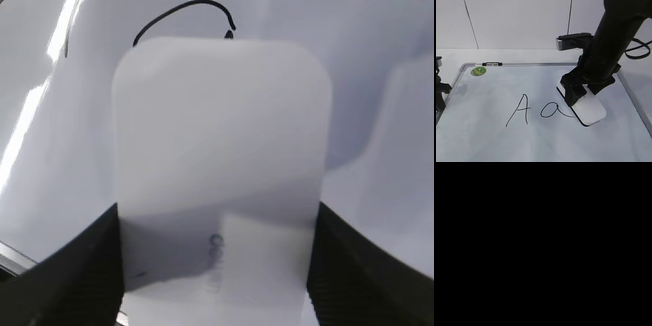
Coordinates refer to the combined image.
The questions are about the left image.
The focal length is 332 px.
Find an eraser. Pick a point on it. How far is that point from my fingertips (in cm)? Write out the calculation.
Where the fingertips would meet: pixel (215, 220), depth ≈ 12.1 cm
Eraser: pixel (220, 156), depth ≈ 10.4 cm
Ahead = object depth − fingertip depth = 10.4 − 12.1 = -1.7 cm
Right of the fingertips ≈ 0.2 cm
Down from the fingertips ≈ -2.4 cm
Total distance = √(ahead² + right² + down²) = √((-1.7)² + 0.2² + (-2.4)²) = 2.9 cm
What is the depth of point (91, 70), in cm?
23.4
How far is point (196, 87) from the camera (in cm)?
10.0
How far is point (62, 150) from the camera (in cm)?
25.5
